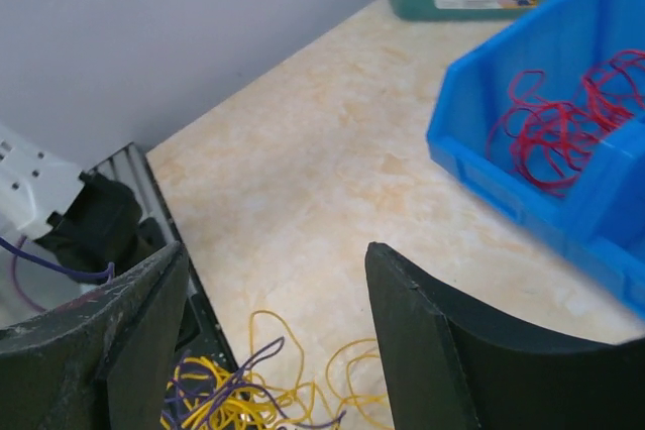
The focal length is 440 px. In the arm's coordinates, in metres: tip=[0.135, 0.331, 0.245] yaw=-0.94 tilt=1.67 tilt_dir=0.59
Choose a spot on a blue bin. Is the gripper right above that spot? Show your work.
Blue bin: pixel (639, 5)
Where the gripper would land: below the image
Gap right in the image ~ 0.288 m
Gap up in the image ~ 0.300 m
Image right, in the arm's axes = (cos(yaw), sin(yaw)) = (cos(-0.94), sin(-0.94)) = (0.590, -0.808)
Image up, in the arm's axes = (-sin(yaw), cos(yaw)) = (0.808, 0.590)
Move = gap right * image right + gap up * image up = 0.288 * (0.590, -0.808) + 0.300 * (0.808, 0.590) = (0.412, -0.056) m
Goal = tip + move = (0.135, 0.331) + (0.412, -0.056) = (0.547, 0.275) m
Distance to move = sqrt(0.412**2 + (-0.056)**2) = 0.416 m
Lined up (within 0.02 m)? 0.416 >= 0.02, so no
